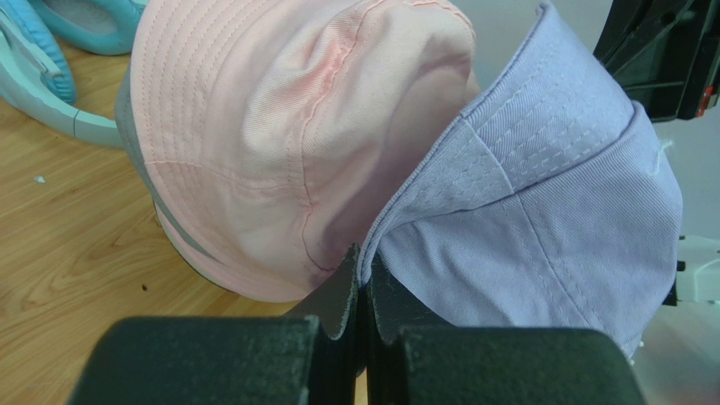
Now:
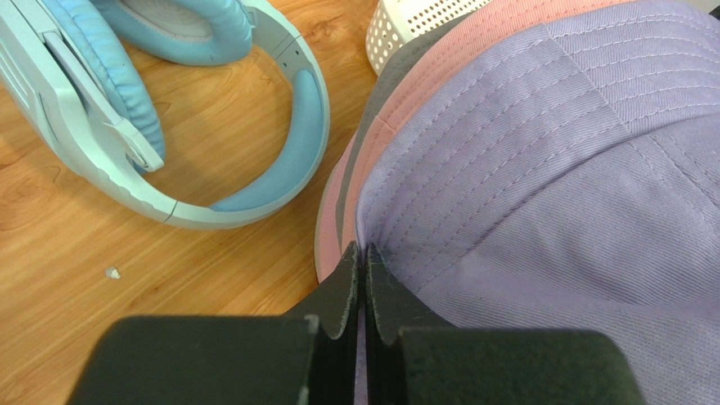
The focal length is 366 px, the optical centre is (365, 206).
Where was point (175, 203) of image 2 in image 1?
[78, 111]
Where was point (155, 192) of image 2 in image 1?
[60, 102]
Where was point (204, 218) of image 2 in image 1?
[103, 122]
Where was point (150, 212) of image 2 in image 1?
[60, 119]
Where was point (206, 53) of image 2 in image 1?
[114, 40]
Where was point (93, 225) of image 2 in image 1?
[26, 149]
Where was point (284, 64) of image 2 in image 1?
hidden
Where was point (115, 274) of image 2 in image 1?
[41, 180]
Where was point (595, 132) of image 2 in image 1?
out of view
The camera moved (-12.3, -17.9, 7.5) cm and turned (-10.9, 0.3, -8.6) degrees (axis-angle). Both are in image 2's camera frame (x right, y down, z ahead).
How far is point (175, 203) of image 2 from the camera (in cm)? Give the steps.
In image 1: (78, 111)
Lens distortion: small
With the camera's turn undone = (78, 111) rotated by (10.9, -0.3, 8.6) degrees = (75, -16)
Shift in y = -16 − 203 = -219 px
Pixels from centre = -16 − 206 = -222 px
Depth = (focal length × move down − pixels from centre × move ahead) ÷ shift = (366 × (-17.9) − (-222) × 7.5) ÷ (-219) = (-6551.4 − (-1665)) ÷ (-219) = -4886.4 ÷ (-219) = 22.3 cm
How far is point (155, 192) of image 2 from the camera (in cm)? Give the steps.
In image 1: (60, 102)
Lens distortion: small
With the camera's turn undone = (60, 102) rotated by (10.9, -0.3, 8.6) degrees = (55, -30)
Shift in y = -30 − 192 = -222 px
Pixels from centre = -30 − 206 = -236 px
Depth = (focal length × move down − pixels from centre × move ahead) ÷ shift = (366 × (-17.9) − (-236) × 7.5) ÷ (-222) = (-6551.4 − (-1770)) ÷ (-222) = -4781.4 ÷ (-222) = 21.5 cm
